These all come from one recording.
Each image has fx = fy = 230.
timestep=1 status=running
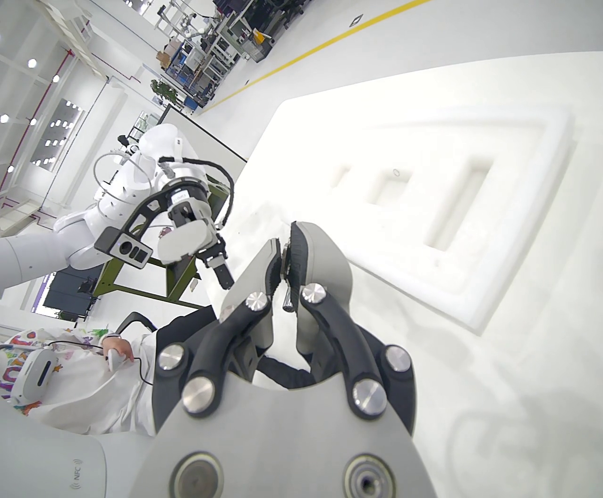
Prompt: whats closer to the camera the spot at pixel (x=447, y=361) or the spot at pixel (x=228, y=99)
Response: the spot at pixel (x=447, y=361)

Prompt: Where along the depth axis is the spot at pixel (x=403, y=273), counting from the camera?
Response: about 0.23m

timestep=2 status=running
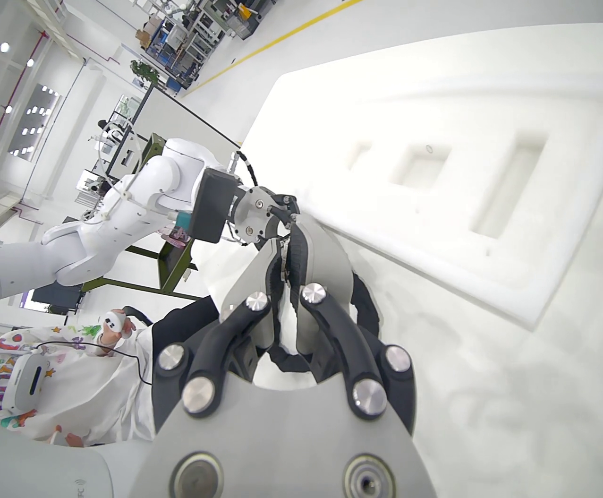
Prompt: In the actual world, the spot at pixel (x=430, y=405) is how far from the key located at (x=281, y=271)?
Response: about 0.21m

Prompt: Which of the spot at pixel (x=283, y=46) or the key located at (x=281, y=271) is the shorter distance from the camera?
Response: the key located at (x=281, y=271)

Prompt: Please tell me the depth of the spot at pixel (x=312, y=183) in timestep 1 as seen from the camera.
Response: about 0.39m

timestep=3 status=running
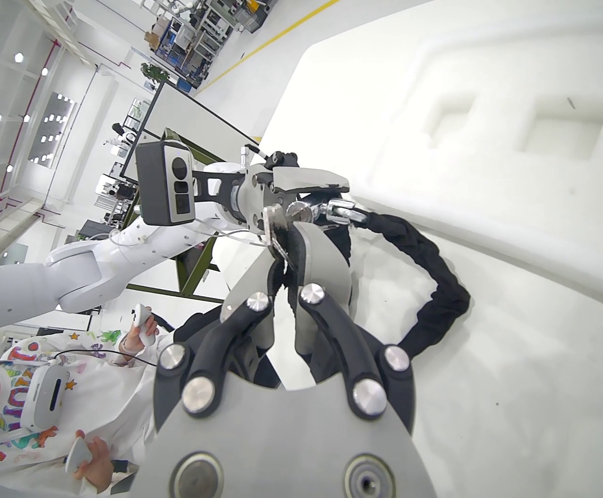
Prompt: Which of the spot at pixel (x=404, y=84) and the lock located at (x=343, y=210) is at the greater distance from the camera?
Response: the spot at pixel (x=404, y=84)

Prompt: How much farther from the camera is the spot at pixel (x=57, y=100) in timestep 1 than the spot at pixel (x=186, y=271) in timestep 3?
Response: 3.09m

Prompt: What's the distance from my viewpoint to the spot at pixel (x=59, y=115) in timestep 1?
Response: about 4.32m

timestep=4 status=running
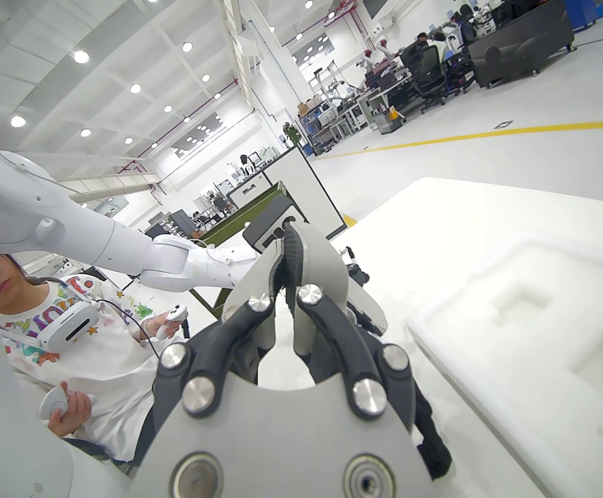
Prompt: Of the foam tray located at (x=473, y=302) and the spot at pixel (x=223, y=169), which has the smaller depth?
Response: the foam tray located at (x=473, y=302)

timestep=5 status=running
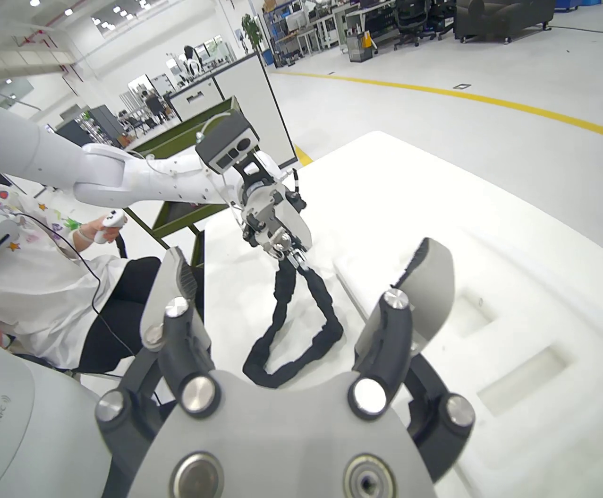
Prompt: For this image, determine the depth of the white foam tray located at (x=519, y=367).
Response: about 0.22m

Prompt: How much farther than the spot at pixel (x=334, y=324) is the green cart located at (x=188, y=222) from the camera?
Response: about 0.66m

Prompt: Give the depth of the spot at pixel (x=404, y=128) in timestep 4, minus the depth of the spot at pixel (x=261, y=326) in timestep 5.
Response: 3.10m

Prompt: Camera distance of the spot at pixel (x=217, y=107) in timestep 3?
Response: about 3.38m

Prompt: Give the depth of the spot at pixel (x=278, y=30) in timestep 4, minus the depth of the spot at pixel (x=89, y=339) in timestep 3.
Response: 4.18m

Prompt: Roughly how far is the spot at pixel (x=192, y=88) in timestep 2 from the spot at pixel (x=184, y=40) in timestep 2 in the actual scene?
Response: about 0.89m

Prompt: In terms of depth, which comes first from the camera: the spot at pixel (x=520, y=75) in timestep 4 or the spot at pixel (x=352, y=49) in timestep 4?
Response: the spot at pixel (x=520, y=75) in timestep 4

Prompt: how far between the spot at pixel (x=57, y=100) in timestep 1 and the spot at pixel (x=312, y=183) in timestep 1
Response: about 7.30m

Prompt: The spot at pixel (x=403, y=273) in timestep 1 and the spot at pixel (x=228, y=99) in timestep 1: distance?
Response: about 4.86m

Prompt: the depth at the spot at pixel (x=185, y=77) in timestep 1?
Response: about 4.75m

